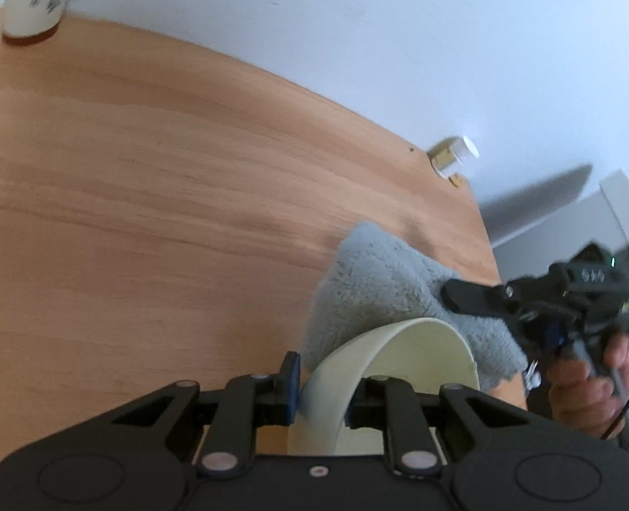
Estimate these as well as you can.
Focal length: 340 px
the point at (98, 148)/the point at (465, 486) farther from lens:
the point at (98, 148)
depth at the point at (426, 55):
344 millimetres
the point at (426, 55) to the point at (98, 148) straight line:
359 millimetres
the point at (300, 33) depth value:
316 millimetres
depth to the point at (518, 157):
516 millimetres
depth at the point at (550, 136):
457 millimetres
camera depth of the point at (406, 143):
482 millimetres
